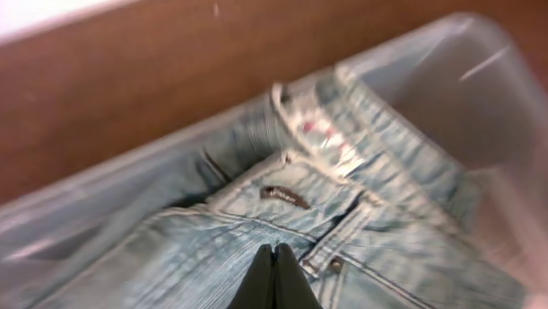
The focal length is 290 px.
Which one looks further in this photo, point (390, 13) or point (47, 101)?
point (390, 13)

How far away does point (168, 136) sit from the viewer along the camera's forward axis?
0.879ft

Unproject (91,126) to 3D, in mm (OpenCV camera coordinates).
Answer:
(-164, -25, 262)

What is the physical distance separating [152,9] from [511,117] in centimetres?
40.6

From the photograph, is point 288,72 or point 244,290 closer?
point 244,290

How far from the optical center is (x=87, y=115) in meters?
0.264

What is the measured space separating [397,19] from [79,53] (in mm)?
338

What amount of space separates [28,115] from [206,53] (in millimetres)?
167

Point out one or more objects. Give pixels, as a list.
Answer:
- light-blue jeans (367, 217)

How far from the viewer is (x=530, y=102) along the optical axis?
1.078 ft

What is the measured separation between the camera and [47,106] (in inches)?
10.29

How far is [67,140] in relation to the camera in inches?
10.10

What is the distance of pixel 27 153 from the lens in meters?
0.250

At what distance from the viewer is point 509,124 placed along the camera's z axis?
31.8 cm

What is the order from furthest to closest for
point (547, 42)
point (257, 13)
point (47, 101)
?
point (547, 42), point (257, 13), point (47, 101)

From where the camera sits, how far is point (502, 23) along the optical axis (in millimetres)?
352

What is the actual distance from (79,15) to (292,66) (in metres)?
0.215

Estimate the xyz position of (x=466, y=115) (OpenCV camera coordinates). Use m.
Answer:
(0.212, -0.043, 0.314)
